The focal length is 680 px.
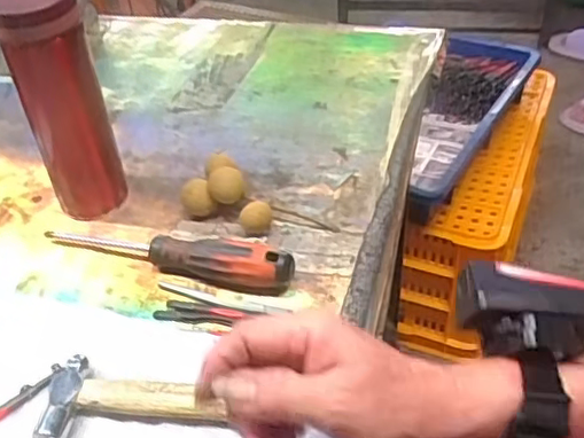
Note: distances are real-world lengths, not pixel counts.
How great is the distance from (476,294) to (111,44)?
623 mm

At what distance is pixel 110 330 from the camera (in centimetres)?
45.7

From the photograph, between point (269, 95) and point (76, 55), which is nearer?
point (76, 55)

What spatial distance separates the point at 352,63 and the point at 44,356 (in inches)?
17.20

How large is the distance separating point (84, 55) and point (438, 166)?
67.6 cm

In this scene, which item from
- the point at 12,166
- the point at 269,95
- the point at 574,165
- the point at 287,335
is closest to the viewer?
the point at 287,335

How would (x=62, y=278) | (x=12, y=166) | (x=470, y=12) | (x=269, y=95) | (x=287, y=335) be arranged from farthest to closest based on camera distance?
(x=470, y=12) > (x=269, y=95) > (x=12, y=166) > (x=62, y=278) > (x=287, y=335)

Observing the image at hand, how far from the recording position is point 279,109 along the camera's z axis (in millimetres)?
678

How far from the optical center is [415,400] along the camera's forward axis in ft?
0.994

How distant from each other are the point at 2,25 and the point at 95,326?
0.698ft

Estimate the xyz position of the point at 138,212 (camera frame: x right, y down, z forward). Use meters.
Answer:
(-0.130, -0.005, 0.572)

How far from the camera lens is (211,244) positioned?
0.492 meters

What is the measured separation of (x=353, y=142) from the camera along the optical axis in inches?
24.42

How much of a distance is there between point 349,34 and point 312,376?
1.740 feet

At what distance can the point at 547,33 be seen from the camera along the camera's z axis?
74.05 inches

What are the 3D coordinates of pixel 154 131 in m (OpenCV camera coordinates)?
(-0.134, -0.085, 0.659)

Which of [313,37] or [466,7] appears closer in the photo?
[313,37]

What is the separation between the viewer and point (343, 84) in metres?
0.690

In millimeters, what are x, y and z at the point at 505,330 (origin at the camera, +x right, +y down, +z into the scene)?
(102, 54, 335)

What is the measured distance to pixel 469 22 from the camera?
1.927 m

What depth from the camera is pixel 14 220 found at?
0.573 metres

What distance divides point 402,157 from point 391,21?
1.301 meters

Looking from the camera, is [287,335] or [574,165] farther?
[574,165]
